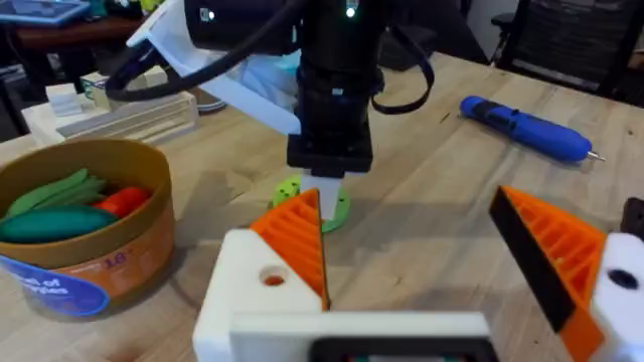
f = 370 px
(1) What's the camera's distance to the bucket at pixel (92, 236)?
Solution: 24.7 cm.
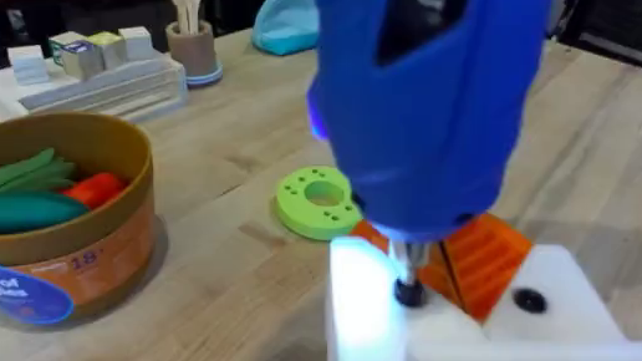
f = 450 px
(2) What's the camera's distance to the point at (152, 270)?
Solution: 35.4 cm.
